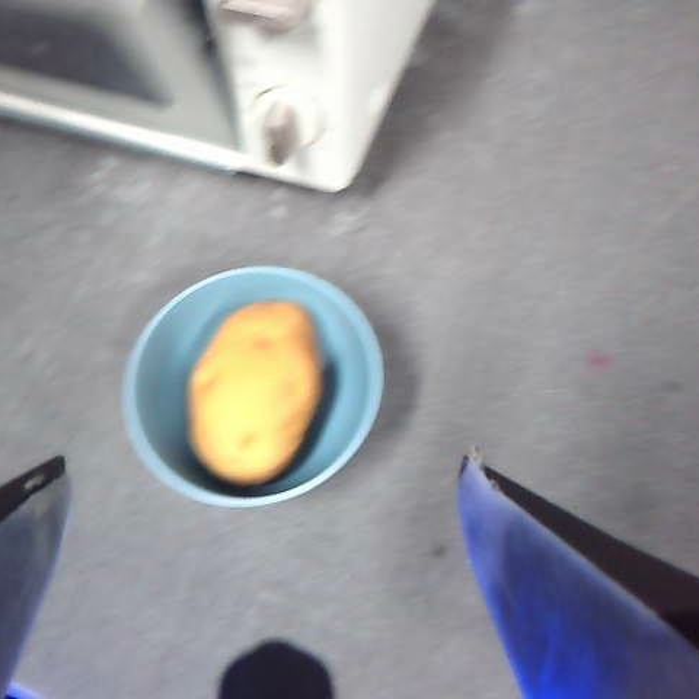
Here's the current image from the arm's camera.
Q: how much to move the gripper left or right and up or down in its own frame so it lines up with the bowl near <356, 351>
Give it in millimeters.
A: 46 mm right / 48 mm down.
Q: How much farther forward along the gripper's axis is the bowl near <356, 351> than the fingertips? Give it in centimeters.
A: About 19.0 cm.
